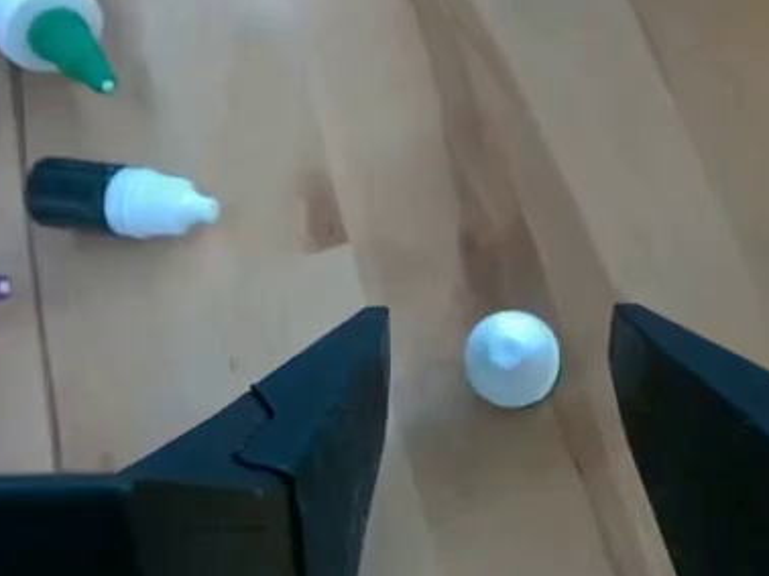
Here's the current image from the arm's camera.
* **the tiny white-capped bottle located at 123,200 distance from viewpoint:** 161 millimeters
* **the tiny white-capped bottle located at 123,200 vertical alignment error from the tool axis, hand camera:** 5 millimeters up
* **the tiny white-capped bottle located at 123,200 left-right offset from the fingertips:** 91 millimeters left
